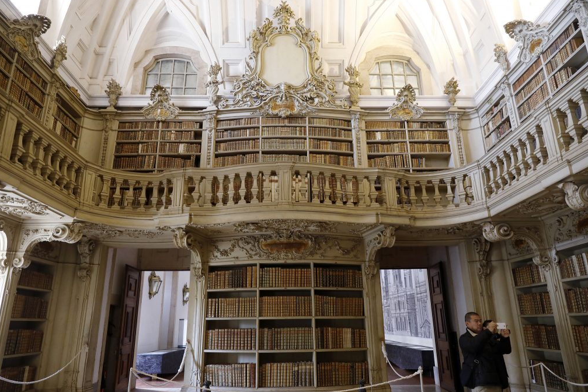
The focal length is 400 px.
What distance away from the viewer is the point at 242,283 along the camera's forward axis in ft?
19.7

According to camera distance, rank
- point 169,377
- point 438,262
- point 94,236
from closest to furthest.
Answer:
point 94,236, point 438,262, point 169,377

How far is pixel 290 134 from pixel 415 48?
3.55 m

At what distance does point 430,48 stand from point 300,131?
3.38 meters

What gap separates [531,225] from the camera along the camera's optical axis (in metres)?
5.55

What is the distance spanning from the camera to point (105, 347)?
23.0 ft

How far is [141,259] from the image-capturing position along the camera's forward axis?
7866mm

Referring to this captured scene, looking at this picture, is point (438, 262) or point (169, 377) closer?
point (438, 262)

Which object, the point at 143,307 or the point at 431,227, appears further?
the point at 143,307

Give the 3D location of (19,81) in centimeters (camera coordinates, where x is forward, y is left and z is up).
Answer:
(556, 378, 157)

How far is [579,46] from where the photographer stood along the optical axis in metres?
4.96

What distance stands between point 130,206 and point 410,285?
745cm

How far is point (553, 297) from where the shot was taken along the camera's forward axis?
5.36 meters

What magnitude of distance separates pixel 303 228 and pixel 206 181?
1502mm

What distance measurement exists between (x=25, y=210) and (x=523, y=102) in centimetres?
690

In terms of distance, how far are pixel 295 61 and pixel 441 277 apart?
15.6 feet

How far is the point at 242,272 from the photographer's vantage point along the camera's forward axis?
6.07 metres

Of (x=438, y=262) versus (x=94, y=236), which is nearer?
(x=94, y=236)

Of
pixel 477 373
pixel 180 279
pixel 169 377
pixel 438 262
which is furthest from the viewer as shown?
pixel 180 279

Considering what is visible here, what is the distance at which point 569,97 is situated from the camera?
12.7 ft

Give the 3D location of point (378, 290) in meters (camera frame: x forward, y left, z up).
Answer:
(6.17, -1.30, -1.45)

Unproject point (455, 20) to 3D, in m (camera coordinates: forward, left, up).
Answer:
(7.70, -3.09, 3.37)

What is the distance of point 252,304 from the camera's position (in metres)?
5.90
